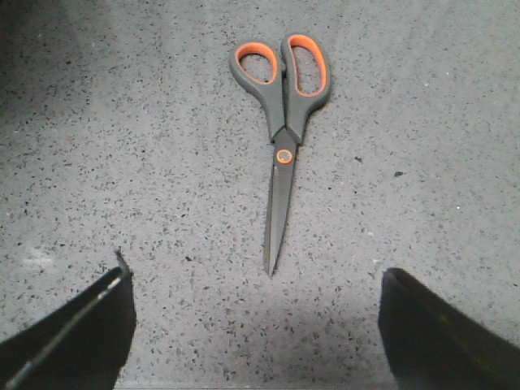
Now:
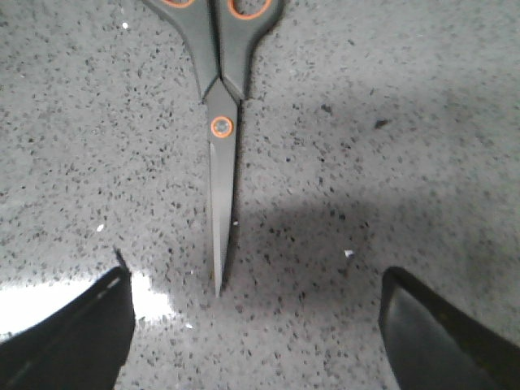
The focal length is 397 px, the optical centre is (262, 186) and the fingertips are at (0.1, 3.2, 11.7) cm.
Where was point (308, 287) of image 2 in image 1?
[343, 282]
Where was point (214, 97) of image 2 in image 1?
[280, 138]
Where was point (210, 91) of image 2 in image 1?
[278, 134]
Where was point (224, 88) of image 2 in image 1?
[288, 134]
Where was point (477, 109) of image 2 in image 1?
[468, 174]
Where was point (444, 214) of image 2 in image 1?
[450, 242]
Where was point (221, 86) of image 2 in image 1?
[285, 133]
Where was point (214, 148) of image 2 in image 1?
[277, 170]
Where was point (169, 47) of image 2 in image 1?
[250, 109]
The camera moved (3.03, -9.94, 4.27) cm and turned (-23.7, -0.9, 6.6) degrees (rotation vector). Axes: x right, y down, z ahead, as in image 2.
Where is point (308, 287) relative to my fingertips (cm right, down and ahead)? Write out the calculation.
Same point in image 1: (343, 282)
Lens distortion: small
Without the rotation = (343, 282) rotated by (23.7, 0.9, -6.6) degrees = (350, 105)
Shift in y = 105 − 287 = -182 px
Pixels from centre = 105 − 186 = -81 px
Depth = (focal length × move down − pixels from centre × move ahead) ÷ shift = (397 × (-9.94) − (-81) × 4.27) ÷ (-182) = (-3946.18 − (-345.87)) ÷ (-182) = -3600.31 ÷ (-182) = 19.8 cm
Right of the camera = (x − centre x) × depth ÷ focal length = (308 − 262) × 19.8 ÷ 397 = 2.3 cm
Down from the camera = (y − centre y) × depth ÷ focal length = (287 − 186) × 19.8 ÷ 397 = 5.0 cm
From the fingertips = (right, down, depth) − fingertips = (2.3, 5.0, 19.8) − (0.1, 3.2, 11.7) = (2.2, 1.8, 8.1) cm
Would the fingertips close on that exact spot? no
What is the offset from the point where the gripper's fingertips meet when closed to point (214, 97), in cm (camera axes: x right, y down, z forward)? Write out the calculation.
Same point in image 1: (280, 138)
Lens distortion: small
Without the rotation = (280, 138) rotated by (23.7, 0.9, -6.6) degrees = (273, -51)
Shift in y = -51 − 97 = -148 px
Pixels from centre = -51 − 186 = -237 px
Depth = (focal length × move down − pixels from centre × move ahead) ÷ shift = (397 × (-9.94) − (-237) × 4.27) ÷ (-148) = (-3946.18 − (-1011.99)) ÷ (-148) = -2934.19 ÷ (-148) = 19.8 cm
Right of the camera = (x − centre x) × depth ÷ focal length = (214 − 262) × 19.8 ÷ 397 = -2.4 cm
Down from the camera = (y − centre y) × depth ÷ focal length = (97 − 186) × 19.8 ÷ 397 = -4.4 cm
From the fingertips = (right, down, depth) − fingertips = (-2.4, -4.4, 19.8) − (0.1, 3.2, 11.7) = (-2.5, -7.6, 8.1) cm
Would the fingertips close on that exact spot? no
